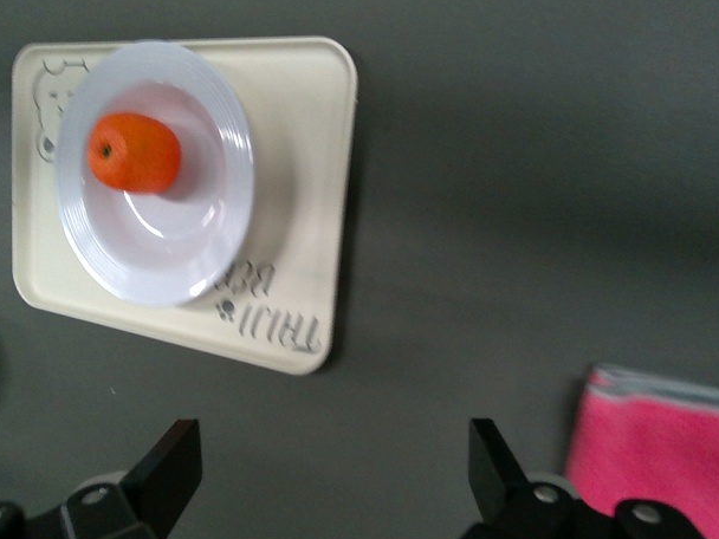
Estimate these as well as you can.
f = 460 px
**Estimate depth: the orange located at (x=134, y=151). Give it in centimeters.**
36.3cm

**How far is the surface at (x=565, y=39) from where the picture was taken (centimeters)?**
30.2cm

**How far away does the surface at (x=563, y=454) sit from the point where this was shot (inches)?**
12.7in

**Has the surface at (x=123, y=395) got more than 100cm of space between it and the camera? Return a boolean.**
false

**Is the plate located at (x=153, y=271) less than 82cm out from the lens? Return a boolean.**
true

